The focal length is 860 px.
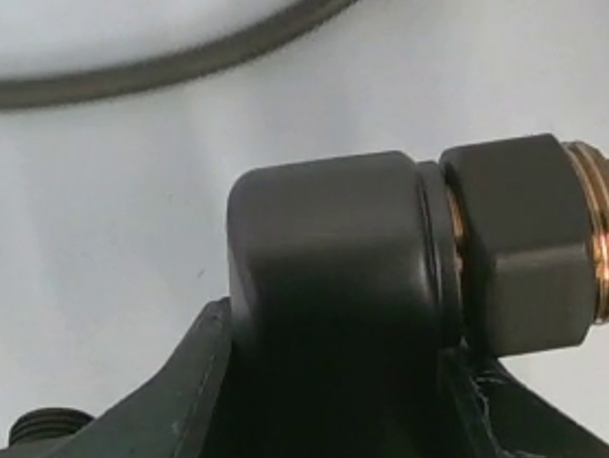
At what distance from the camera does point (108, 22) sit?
0.35m

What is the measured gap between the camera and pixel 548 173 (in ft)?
0.36

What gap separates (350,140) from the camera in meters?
0.34

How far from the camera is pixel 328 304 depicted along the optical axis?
0.362 feet

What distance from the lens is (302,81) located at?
339 millimetres

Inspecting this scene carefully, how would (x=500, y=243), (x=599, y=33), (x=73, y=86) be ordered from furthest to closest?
(x=73, y=86), (x=599, y=33), (x=500, y=243)

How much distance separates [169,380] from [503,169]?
51 millimetres

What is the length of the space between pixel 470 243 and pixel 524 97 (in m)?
0.24

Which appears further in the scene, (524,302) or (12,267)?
(12,267)

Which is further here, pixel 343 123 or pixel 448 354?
pixel 343 123

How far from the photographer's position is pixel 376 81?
1.100 feet

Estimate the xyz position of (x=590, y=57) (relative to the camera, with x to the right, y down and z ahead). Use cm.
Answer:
(11.1, -6.6, 32.2)

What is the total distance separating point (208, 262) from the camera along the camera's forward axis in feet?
1.16

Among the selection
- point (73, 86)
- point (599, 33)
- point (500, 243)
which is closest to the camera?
point (500, 243)

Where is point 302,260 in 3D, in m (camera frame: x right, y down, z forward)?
(0.000, 0.004, 0.108)

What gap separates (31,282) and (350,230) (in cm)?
28.5

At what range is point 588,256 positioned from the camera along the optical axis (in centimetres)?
10.5

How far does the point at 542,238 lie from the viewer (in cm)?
10.5

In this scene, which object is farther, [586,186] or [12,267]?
[12,267]

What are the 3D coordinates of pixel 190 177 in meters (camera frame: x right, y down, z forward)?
(-0.046, -0.021, 0.350)

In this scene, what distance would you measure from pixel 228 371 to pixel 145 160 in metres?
0.25

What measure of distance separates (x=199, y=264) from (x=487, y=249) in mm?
258

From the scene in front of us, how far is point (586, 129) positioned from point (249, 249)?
0.25 metres
